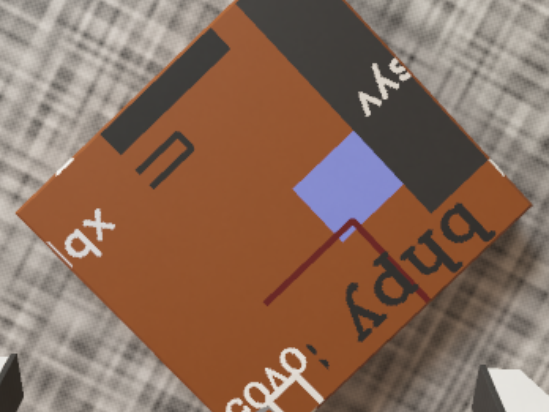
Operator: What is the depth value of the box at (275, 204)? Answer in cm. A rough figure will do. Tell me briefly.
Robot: Looks like 17 centimeters.
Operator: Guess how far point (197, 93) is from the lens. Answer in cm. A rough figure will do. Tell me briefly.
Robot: Approximately 17 centimeters.
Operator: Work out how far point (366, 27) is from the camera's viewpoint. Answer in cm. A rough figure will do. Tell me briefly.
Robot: Maybe 17 centimeters.
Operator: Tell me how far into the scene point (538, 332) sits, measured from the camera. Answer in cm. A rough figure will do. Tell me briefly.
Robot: 19 centimeters.
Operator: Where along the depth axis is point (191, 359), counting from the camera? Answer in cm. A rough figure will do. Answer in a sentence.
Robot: I'd say 17 centimeters.
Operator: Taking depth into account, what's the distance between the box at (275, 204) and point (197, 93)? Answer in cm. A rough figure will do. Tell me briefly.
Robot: Somewhere around 3 centimeters.
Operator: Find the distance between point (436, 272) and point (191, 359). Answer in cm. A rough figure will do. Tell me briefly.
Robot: Best guess: 6 centimeters.
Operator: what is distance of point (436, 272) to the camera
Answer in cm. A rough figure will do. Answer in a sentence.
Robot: I'd estimate 17 centimeters.
